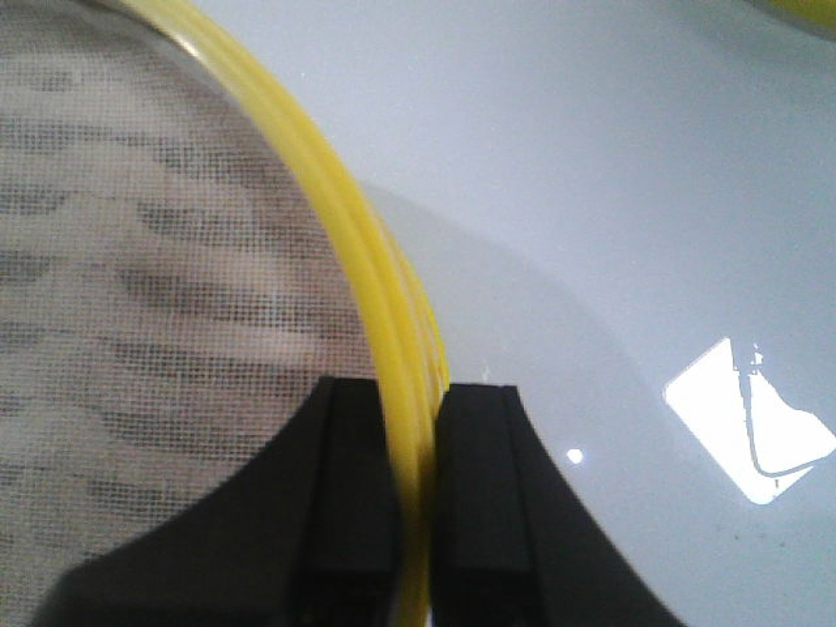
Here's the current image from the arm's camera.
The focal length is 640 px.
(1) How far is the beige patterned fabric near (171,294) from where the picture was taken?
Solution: Close to 6.1 in.
